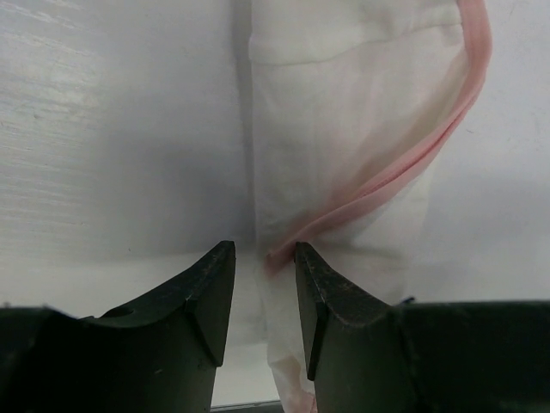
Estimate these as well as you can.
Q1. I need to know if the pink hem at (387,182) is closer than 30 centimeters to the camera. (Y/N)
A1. Y

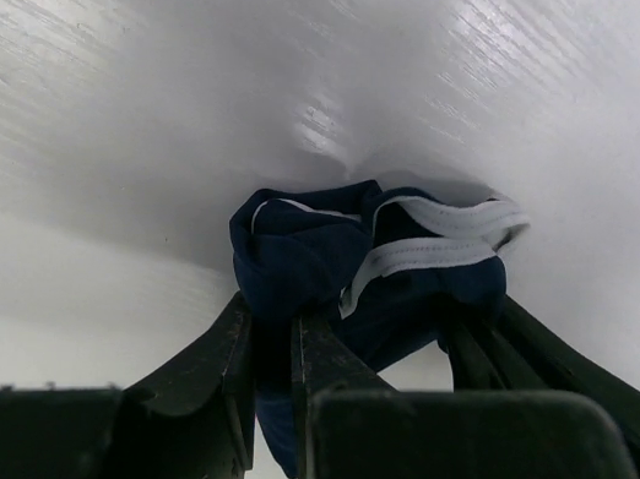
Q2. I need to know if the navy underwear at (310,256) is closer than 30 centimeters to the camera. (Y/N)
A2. Y

